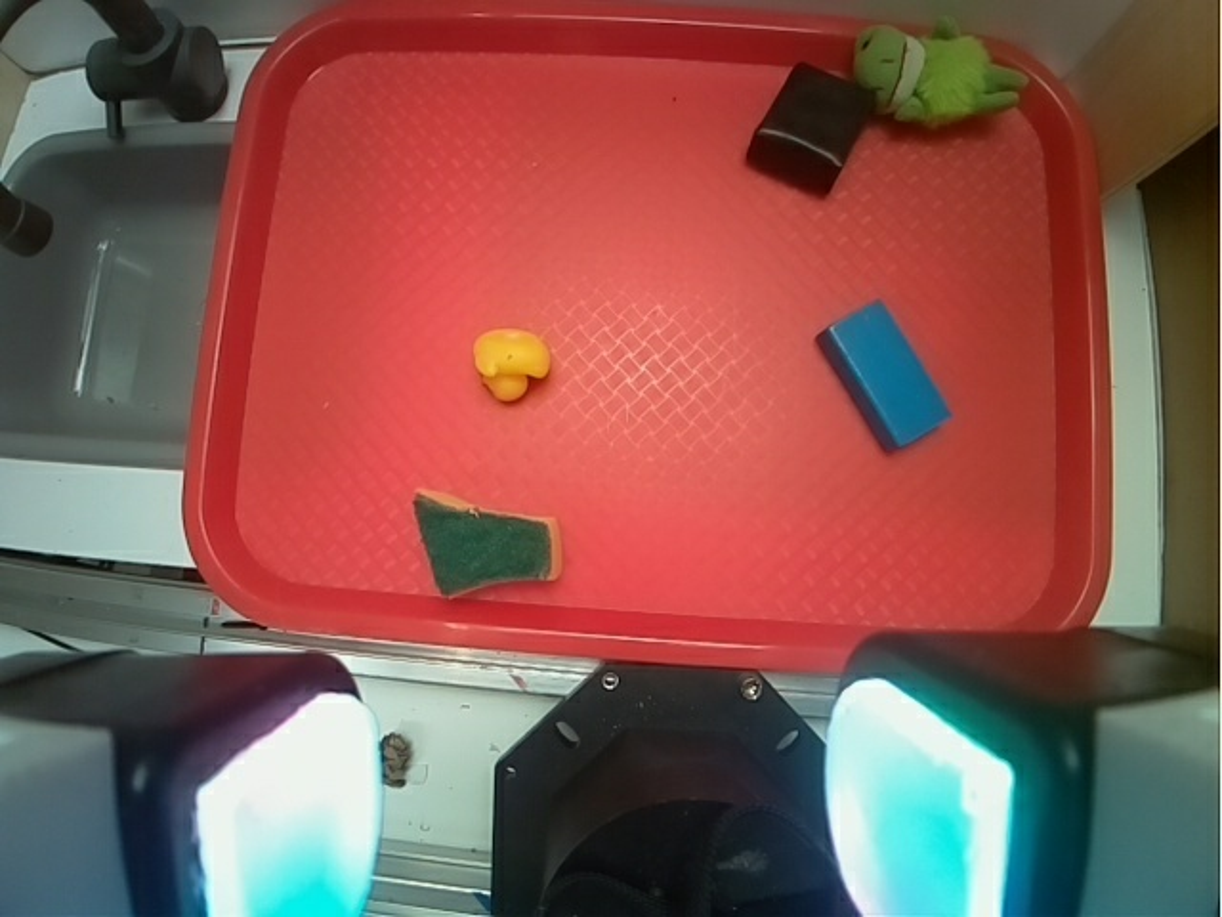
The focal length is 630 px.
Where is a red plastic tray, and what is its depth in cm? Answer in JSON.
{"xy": [650, 232], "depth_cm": 28.5}
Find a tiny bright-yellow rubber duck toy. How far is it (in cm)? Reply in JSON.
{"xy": [510, 362], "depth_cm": 25.9}
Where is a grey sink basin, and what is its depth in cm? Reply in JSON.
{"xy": [98, 323], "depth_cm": 29.2}
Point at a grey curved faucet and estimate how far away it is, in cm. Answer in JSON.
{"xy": [144, 60], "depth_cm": 26.1}
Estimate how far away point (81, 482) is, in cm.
28.0
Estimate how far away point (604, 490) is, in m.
0.274
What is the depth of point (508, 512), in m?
0.273
